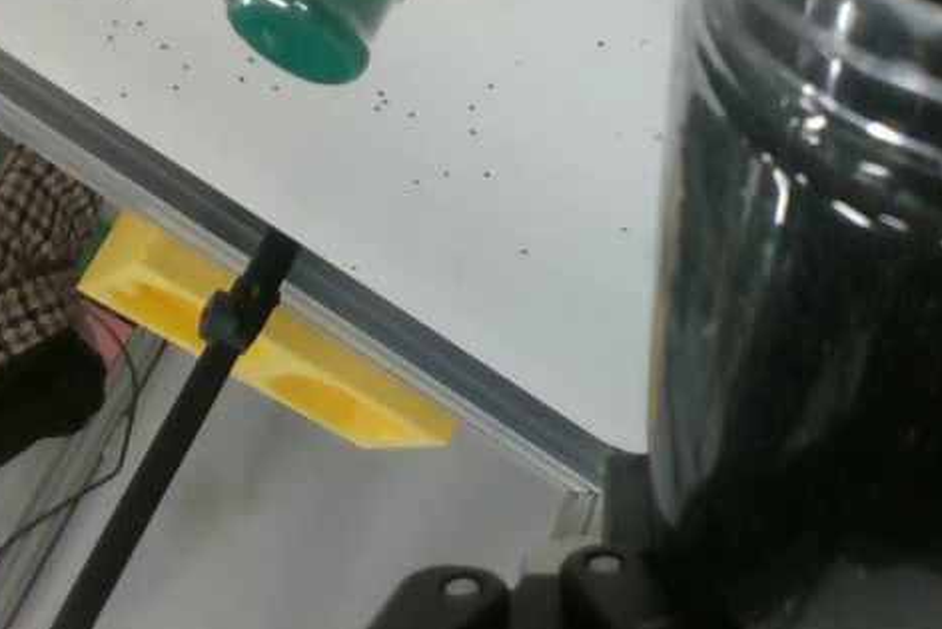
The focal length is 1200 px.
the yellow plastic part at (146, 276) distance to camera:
92.2 centimetres.
